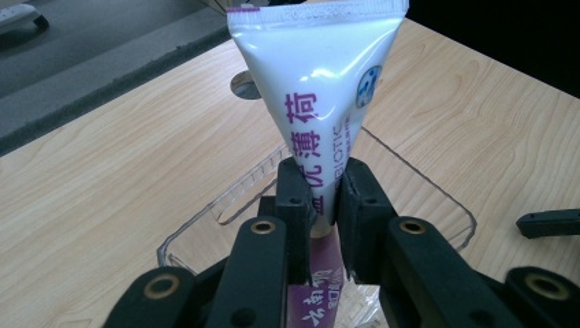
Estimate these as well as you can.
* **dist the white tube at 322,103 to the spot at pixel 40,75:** 156 cm.
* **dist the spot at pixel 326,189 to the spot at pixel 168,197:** 20 cm.
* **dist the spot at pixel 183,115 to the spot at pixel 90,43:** 138 cm.
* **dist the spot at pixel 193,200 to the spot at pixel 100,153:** 11 cm.
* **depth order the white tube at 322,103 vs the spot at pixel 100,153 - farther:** The spot at pixel 100,153.
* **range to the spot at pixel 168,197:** 25 cm.
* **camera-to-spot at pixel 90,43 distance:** 133 cm.
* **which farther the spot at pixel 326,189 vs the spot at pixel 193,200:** The spot at pixel 193,200.
